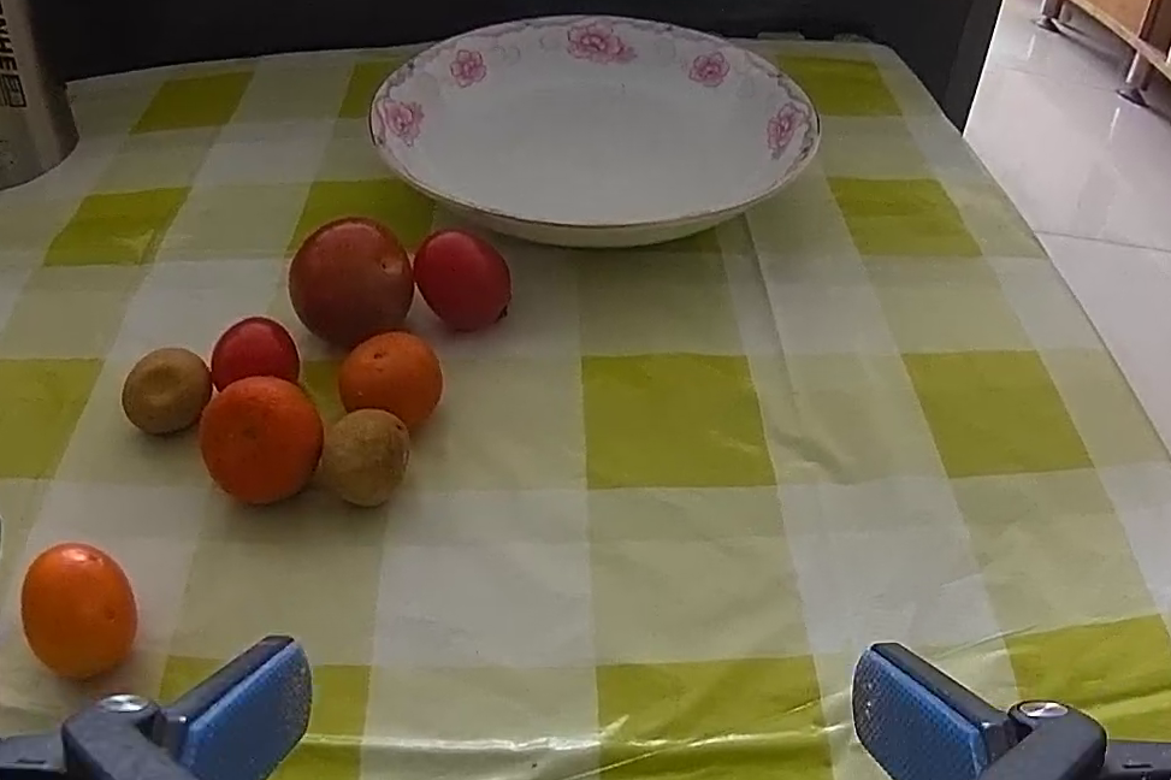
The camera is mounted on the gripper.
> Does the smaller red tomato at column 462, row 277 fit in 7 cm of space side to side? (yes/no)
Yes.
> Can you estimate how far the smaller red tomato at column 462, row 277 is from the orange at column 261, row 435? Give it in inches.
A straight line from the orange at column 261, row 435 to the smaller red tomato at column 462, row 277 would be 4 in long.
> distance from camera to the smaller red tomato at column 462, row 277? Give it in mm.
From the lens, the smaller red tomato at column 462, row 277 is about 292 mm away.
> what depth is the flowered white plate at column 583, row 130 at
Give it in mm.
In camera coordinates, the flowered white plate at column 583, row 130 has a depth of 386 mm.
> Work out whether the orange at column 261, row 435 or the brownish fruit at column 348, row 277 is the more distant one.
In this photo, of the orange at column 261, row 435 and the brownish fruit at column 348, row 277, the more distant one is the brownish fruit.
